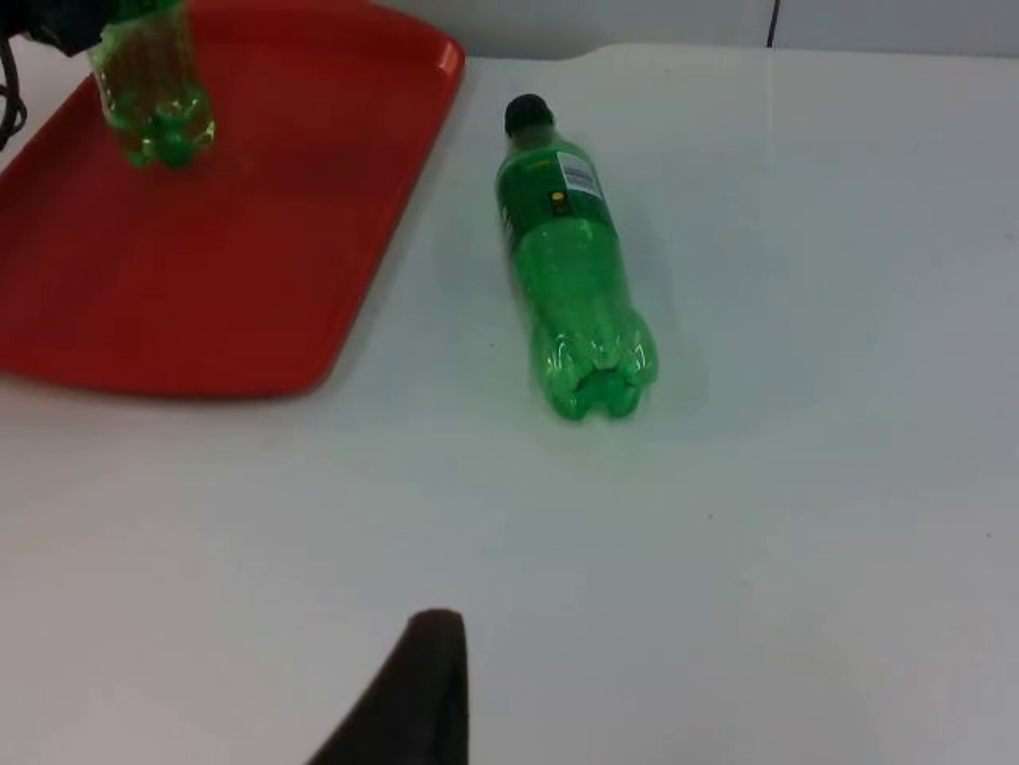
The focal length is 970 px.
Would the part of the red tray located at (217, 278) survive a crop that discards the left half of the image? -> no
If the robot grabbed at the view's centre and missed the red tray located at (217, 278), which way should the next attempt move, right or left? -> left
